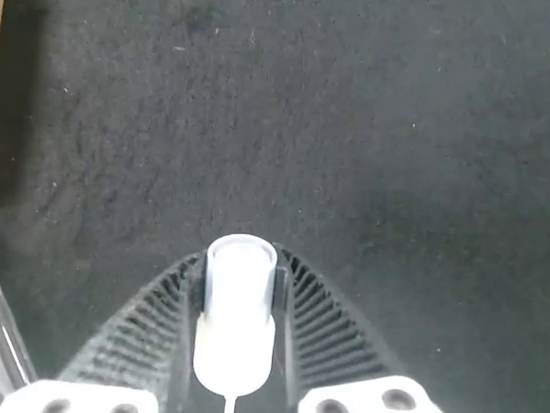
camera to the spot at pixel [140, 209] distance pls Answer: Approximately 22.8 centimetres.
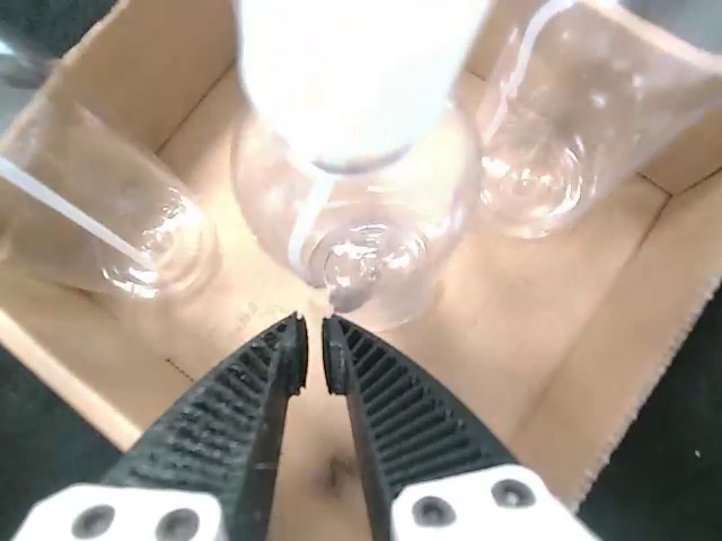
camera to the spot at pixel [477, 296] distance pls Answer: Approximately 16.2 centimetres.
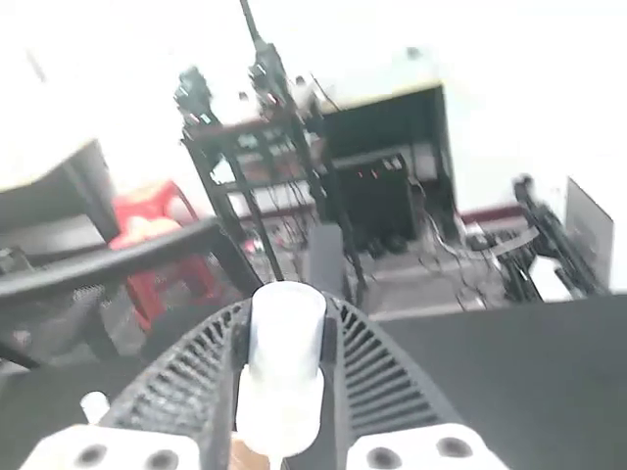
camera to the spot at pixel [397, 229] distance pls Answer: Approximately 156.7 centimetres.
